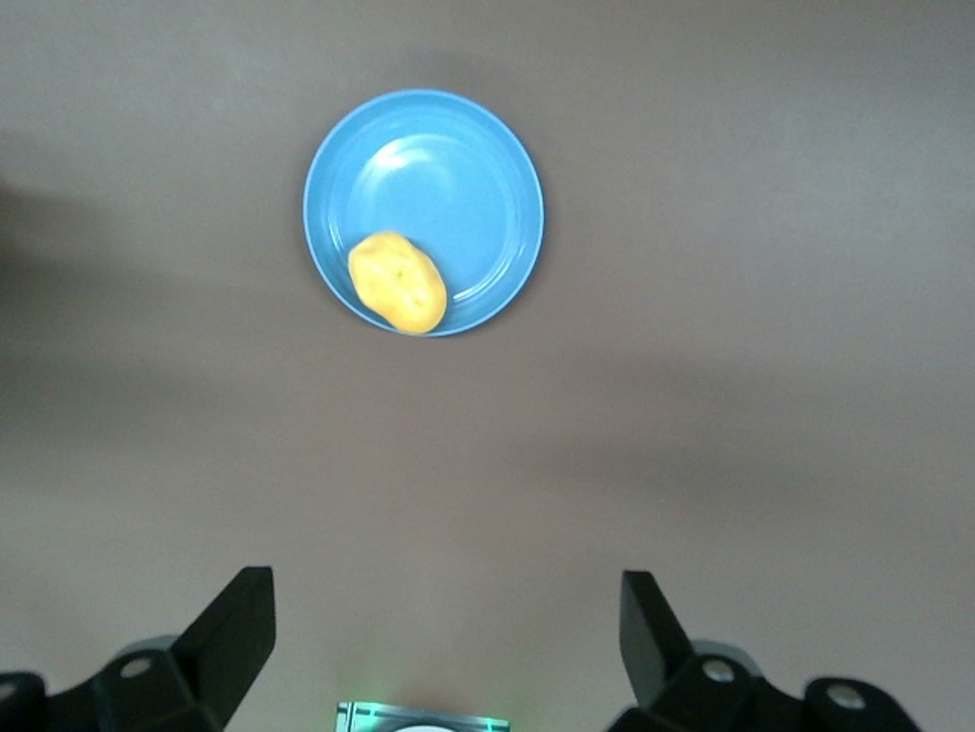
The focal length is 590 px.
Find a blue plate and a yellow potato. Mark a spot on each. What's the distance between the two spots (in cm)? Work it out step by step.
Blue plate: at (421, 163), depth ≈ 49.4 cm
Yellow potato: at (398, 281), depth ≈ 47.4 cm
Offset in the image plane ≈ 10.3 cm
Depth offset = 49.4 − 47.4 = 2.0 cm
Straight-line distance = √(offset in the image plane² + depth offset²) = √(10.3² + 2.0²) = 10.5 cm
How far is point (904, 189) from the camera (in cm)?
51.0
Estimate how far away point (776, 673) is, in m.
0.648
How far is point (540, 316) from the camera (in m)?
0.535
